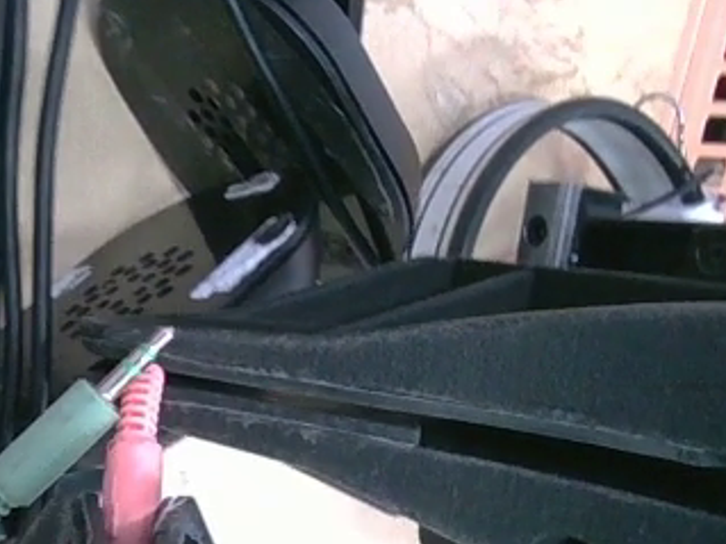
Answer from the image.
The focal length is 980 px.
closest to lens, the spot at (x=469, y=228) or the spot at (x=1, y=408):
The spot at (x=1, y=408).
the spot at (x=563, y=281) camera depth:
17cm.
range the spot at (x=294, y=160) to the spot at (x=504, y=196):
20cm.
Euclidean the spot at (x=1, y=408)–the spot at (x=499, y=524):
9cm.
sensor-to-spot at (x=201, y=426) distance:
15cm.
the spot at (x=294, y=160) depth:
21cm.
direct distance the spot at (x=563, y=281)–the spot at (x=469, y=228):
15cm.
